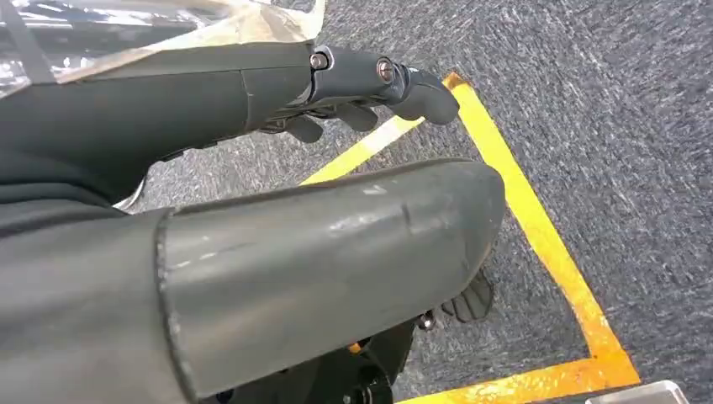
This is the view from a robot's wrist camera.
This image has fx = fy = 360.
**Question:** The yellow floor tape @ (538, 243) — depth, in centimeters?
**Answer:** 46.1 centimeters.

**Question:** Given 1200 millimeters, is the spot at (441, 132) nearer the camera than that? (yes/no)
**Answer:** Yes.

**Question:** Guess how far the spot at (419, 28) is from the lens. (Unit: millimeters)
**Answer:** 540 millimeters.

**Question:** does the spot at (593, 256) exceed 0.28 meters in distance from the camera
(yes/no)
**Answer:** Yes.

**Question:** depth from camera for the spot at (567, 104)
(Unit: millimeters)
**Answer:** 443 millimeters.

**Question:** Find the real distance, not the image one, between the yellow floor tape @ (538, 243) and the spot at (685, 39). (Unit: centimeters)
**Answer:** 26.8 centimeters.

